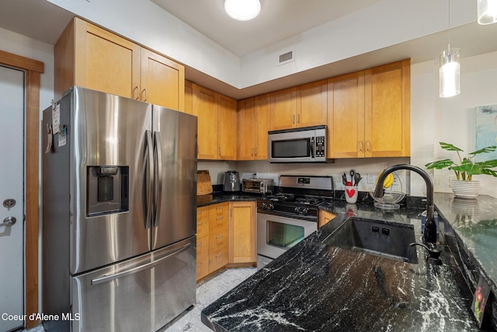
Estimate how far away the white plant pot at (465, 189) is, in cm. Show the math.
Endpoints: (451, 188), (479, 188)
Physical size ≈ 22.8 cm
Size in the image = 479 − 451 = 28 px
Focal length ≈ 220 px
Depth = focal length × physical size / size in the image = 220 × 22.8 / 28 = 179.1 cm
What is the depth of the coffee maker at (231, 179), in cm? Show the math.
Endpoints: (231, 170), (231, 192)
Physical size ≈ 32.6 cm
Size in the image = 192 − 170 = 22 px
Depth = focal length × physical size / size in the image = 220 × 32.6 / 22 = 326.0 cm
